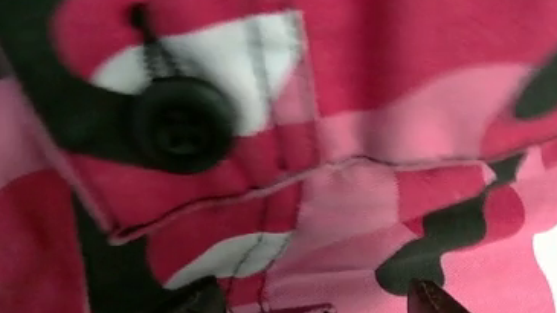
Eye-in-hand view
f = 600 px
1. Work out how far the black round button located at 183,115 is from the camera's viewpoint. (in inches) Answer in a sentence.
The black round button located at 183,115 has a depth from the camera of 4.3 in.
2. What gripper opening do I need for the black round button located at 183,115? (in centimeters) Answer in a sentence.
For the black round button located at 183,115, the width is 1.8 cm.
